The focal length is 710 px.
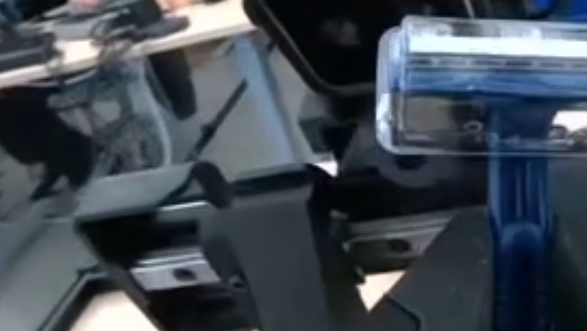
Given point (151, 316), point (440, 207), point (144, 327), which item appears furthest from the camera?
point (144, 327)

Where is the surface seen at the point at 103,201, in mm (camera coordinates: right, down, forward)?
(-46, 9, 194)

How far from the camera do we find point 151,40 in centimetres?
202.1

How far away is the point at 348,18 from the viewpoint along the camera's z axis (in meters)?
0.15

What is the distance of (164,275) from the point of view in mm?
205

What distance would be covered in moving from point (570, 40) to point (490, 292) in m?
0.04

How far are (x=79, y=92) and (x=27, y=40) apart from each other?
92.0 cm

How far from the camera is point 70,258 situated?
285.4 centimetres

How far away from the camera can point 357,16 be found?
15.3cm

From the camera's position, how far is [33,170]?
3477mm

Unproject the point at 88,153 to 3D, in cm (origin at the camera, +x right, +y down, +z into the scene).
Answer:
(-84.5, -5.8, 328.3)

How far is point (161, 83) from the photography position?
309.1 cm

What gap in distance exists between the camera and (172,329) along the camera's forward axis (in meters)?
0.22

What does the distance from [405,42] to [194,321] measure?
0.474 ft

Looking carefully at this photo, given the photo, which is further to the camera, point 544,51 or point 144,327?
point 144,327

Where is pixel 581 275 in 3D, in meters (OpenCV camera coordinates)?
(0.034, 0.013, 0.078)

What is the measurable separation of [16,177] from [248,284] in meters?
3.54

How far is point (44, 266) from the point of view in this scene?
286.9cm

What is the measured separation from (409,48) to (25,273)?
2956 millimetres

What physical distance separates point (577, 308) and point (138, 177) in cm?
13.8

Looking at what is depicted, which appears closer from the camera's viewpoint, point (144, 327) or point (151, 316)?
point (151, 316)

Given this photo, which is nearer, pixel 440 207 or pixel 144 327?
pixel 440 207

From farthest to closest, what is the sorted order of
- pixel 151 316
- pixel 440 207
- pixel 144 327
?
pixel 144 327
pixel 151 316
pixel 440 207
